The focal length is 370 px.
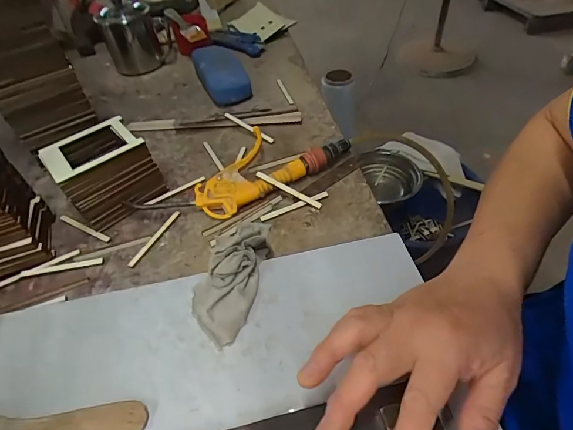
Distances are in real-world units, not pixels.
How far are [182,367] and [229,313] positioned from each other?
54mm

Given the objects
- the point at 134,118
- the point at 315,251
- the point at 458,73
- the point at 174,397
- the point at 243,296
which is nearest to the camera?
the point at 174,397

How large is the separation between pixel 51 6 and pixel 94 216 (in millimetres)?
666

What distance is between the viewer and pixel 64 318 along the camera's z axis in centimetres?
33.2

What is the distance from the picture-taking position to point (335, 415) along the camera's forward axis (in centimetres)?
22.3

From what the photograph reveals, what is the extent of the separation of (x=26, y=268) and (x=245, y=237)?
0.238m

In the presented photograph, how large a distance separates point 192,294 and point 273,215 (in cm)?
12.3

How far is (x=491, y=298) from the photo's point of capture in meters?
0.251

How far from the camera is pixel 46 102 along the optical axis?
0.453 m

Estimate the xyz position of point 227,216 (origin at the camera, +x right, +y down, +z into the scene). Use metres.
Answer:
(-0.064, 0.002, 0.407)

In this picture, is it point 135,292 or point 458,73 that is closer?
point 135,292

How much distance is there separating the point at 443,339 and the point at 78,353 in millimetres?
280

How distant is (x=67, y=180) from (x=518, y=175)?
42.7 centimetres

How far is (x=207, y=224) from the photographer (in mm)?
407

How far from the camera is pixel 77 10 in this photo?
0.796m

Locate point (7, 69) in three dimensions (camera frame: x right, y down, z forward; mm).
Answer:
(-311, -163, 417)

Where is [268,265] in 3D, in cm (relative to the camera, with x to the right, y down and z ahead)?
(-1.7, 4.7, 34.6)

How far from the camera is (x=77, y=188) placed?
1.228 ft

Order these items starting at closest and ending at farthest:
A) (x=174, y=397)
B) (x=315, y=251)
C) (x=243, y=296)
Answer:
(x=174, y=397) < (x=243, y=296) < (x=315, y=251)

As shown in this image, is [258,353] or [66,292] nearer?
[258,353]

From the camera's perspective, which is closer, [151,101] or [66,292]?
[66,292]

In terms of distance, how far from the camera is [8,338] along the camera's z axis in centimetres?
32.4

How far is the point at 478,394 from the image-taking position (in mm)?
227
